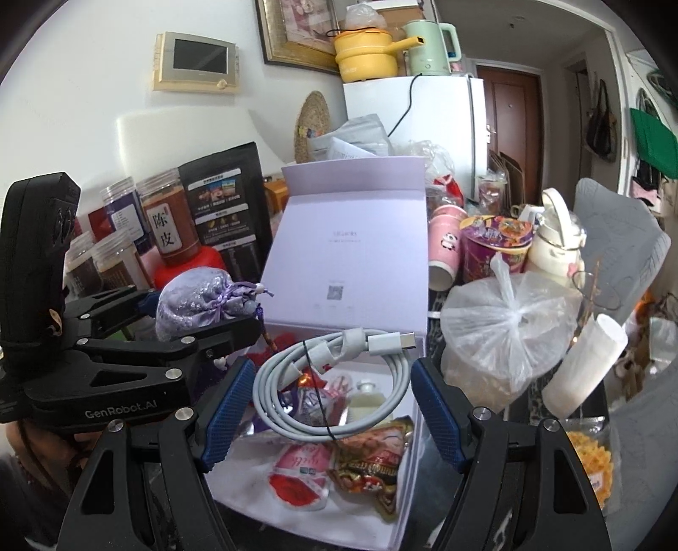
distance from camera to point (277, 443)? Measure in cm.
About 24.0 cm from the camera.
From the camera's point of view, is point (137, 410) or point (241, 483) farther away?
Point (241, 483), it's more distant.
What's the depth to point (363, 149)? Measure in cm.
Estimated at 47.2 cm.
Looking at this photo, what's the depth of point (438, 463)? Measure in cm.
The camera is 20.1 cm from point (438, 463).
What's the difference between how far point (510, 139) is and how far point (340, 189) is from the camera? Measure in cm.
205.7 cm more distance.
